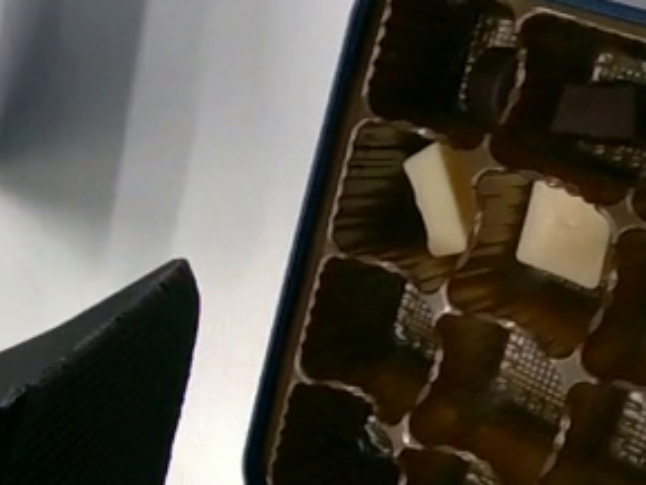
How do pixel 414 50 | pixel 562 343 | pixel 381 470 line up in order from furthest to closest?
pixel 381 470 > pixel 414 50 > pixel 562 343

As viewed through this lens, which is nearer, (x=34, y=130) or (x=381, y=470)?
(x=381, y=470)

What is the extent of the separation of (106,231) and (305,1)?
0.492 ft

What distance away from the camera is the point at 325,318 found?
0.920ft

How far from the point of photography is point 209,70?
1.187 feet

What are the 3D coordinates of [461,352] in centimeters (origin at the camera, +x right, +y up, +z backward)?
(4.2, -3.3, -26.4)

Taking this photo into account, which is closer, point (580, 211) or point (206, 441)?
point (580, 211)

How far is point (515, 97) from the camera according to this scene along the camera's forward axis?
0.232 m

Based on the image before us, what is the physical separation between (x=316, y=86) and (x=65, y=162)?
152 millimetres

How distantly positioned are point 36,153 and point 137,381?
33.5 cm

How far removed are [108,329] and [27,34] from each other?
0.353 m

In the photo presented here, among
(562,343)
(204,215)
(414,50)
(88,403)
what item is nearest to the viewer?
(88,403)

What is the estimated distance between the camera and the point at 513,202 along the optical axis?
0.832 ft

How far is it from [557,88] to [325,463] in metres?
0.150

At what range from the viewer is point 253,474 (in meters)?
0.290

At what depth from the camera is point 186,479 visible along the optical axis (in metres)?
0.396

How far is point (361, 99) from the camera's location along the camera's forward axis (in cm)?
25.2

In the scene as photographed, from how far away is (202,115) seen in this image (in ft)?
1.204

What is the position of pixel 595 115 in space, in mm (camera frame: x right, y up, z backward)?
(74, 35, -230)

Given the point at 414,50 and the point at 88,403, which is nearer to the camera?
the point at 88,403

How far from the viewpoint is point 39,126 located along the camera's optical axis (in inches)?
17.11

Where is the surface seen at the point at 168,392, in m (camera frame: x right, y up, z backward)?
(-0.023, -0.023, -0.142)

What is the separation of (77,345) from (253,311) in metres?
0.249
